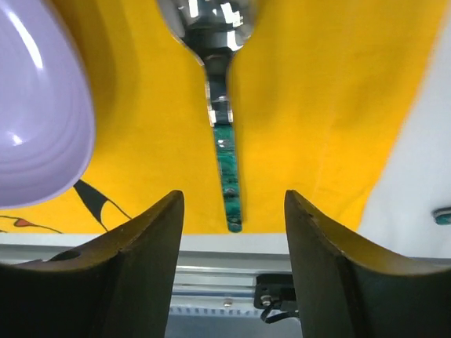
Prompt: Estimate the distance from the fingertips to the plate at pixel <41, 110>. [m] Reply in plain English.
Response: The plate at pixel <41, 110> is located 0.115 m from the end effector's fingertips.

